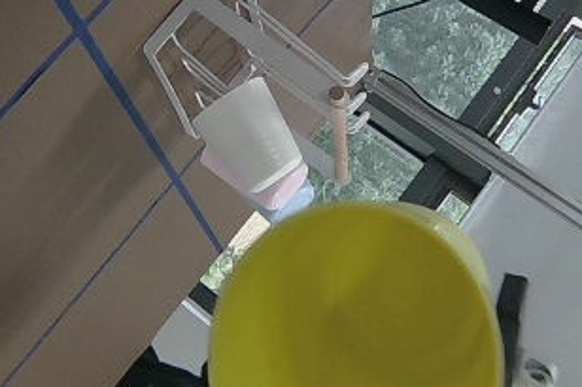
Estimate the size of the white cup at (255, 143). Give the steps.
Actual size ≈ 8.5 cm
Edge pixels: (223, 95), (279, 178)
Size in the image = √((279 - 223)² + (178 - 95)²) = 100 px
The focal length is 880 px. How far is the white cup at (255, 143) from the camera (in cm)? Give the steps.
Depth = focal length × actual size / size in the image = 880 × 8.5 / 100 = 74.8 cm
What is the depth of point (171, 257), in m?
1.189
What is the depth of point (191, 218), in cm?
117.1
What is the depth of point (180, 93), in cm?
89.6
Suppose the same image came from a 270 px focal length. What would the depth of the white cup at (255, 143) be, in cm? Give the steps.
Depth = focal length × actual size / size in the image = 270 × 8.5 / 100 = 22.9 cm
